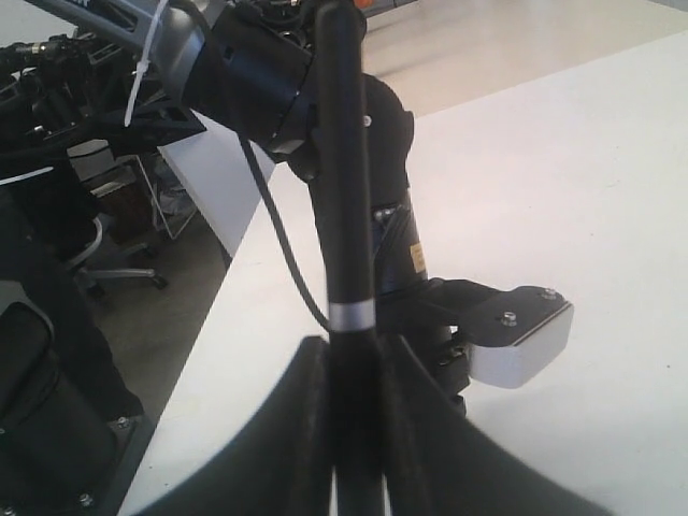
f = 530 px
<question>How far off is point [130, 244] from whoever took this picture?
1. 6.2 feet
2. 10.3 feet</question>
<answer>2</answer>
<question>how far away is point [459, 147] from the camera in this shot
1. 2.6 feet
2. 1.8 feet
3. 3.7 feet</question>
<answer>1</answer>
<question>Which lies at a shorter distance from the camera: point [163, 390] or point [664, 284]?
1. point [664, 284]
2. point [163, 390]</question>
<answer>1</answer>
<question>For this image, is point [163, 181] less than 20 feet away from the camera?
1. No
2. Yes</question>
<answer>2</answer>
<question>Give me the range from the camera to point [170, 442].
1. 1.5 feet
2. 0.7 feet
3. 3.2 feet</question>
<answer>1</answer>
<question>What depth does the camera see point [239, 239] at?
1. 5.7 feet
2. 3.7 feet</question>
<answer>1</answer>
